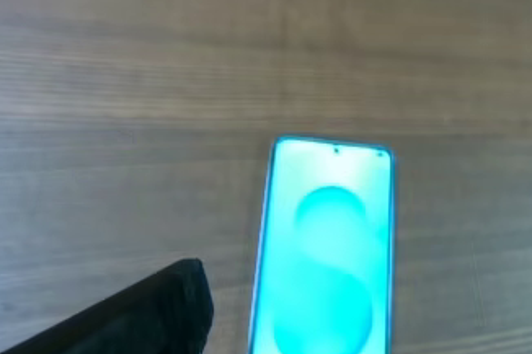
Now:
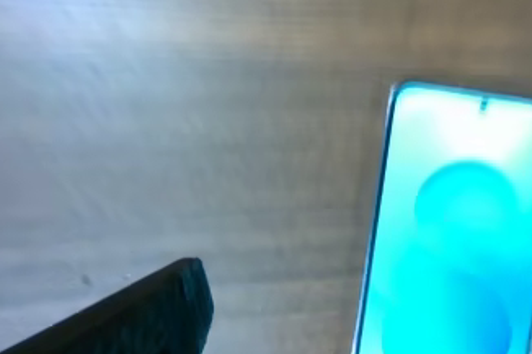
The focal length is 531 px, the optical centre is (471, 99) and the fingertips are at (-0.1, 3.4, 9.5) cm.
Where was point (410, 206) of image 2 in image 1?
[290, 220]
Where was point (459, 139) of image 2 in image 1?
[322, 172]
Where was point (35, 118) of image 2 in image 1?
out of view
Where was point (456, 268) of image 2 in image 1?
[328, 265]
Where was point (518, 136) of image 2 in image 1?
[361, 168]
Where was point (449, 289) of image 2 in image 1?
[323, 282]
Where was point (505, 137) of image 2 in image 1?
[353, 170]
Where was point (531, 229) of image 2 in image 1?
[379, 233]
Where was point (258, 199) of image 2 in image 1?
[171, 227]
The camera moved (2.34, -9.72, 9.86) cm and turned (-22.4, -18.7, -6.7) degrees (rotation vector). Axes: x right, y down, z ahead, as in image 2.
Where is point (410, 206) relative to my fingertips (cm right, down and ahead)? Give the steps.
In image 1: (290, 220)
Lens distortion: small
Without the rotation = (290, 220) rotated by (22.4, 18.7, 6.7) degrees = (472, -3)
Shift in y = -3 - 206 = -209 px
Pixels from centre = -3 - 99 = -102 px
Depth = (focal length * move down - pixels from centre * move ahead) / shift = (531 * (-9.72) - (-102) * 9.86) / (-209) = (-5161.32 - (-1005.72)) / (-209) = -4155.6 / (-209) = 19.9 cm
Right of the camera = (x - centre x) * depth / focal length = (410 - 471) * 19.9 / 531 = -2.3 cm
Down from the camera = (y - centre y) * depth / focal length = (206 - 99) * 19.9 / 531 = 4.0 cm
Offset = (right, down, depth) - fingertips = (-2.3, 4.0, 19.9) - (-0.1, 3.4, 9.5) = (-2.2, 0.6, 10.4) cm
Between the fingers? no
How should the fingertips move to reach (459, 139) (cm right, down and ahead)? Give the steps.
In image 1: (322, 172)
Lens distortion: small
Without the rotation = (322, 172) rotated by (22.4, 18.7, 6.7) degrees = (504, -47)
Shift in y = -47 - 139 = -186 px
Pixels from centre = -47 - 99 = -146 px
Depth = (focal length * move down - pixels from centre * move ahead) / shift = (531 * (-9.72) - (-146) * 9.86) / (-186) = (-5161.32 - (-1439.56)) / (-186) = -3721.76 / (-186) = 20.0 cm
Right of the camera = (x - centre x) * depth / focal length = (459 - 471) * 20.0 / 531 = -0.5 cm
Down from the camera = (y - centre y) * depth / focal length = (139 - 99) * 20.0 / 531 = 1.5 cm
Offset = (right, down, depth) - fingertips = (-0.5, 1.5, 20.0) - (-0.1, 3.4, 9.5) = (-0.4, -1.9, 10.5) cm
Between the fingers? no
